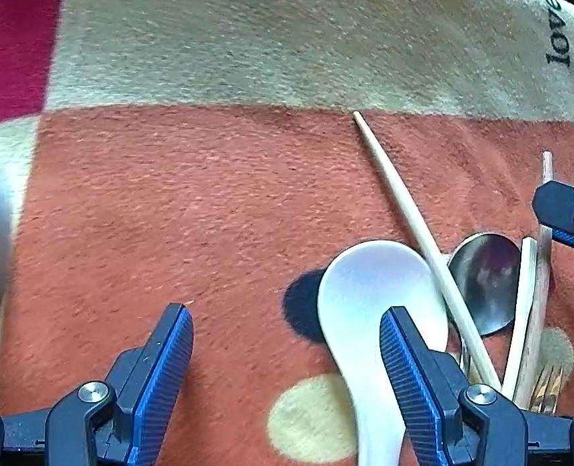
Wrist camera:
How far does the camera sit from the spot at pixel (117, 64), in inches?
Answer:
Somewhere near 6.3 in.
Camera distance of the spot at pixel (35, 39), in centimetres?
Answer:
About 15.0 cm.
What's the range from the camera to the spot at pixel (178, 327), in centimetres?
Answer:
Maybe 10.9 cm.
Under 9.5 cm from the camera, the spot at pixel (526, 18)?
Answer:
nope
